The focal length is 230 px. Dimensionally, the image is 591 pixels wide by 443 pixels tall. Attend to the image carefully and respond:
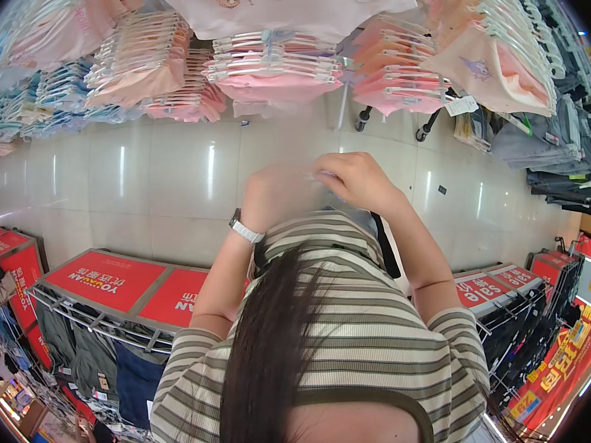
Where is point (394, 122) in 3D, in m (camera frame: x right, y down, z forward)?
(0.694, -0.680, 1.364)

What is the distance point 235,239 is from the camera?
13.20 inches

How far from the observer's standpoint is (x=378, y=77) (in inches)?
18.72

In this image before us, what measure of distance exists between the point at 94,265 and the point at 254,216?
139.3cm

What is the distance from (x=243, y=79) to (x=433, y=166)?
63.88 inches

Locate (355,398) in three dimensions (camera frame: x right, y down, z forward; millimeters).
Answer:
(52, 148, 142)

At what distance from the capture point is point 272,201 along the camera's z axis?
325mm

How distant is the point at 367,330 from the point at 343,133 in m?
1.346

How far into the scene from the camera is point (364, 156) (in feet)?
0.960

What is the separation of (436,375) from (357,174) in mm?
251

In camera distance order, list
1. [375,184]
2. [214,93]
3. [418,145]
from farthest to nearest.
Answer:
[418,145] → [214,93] → [375,184]

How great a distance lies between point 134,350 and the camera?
0.580 metres

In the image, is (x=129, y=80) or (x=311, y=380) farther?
(x=129, y=80)

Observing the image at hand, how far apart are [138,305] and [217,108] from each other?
942 mm

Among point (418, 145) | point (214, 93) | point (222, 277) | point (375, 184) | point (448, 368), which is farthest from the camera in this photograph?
point (418, 145)

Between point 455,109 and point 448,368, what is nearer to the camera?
point 448,368

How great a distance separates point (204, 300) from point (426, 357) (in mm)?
349

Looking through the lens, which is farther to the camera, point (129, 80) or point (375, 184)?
point (129, 80)

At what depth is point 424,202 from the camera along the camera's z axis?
1.580m

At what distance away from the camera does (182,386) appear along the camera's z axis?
6.19 inches

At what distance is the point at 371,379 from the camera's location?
15.8cm

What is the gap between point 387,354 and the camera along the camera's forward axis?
177 mm

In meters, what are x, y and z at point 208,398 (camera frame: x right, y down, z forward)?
(-0.077, 0.162, 0.148)
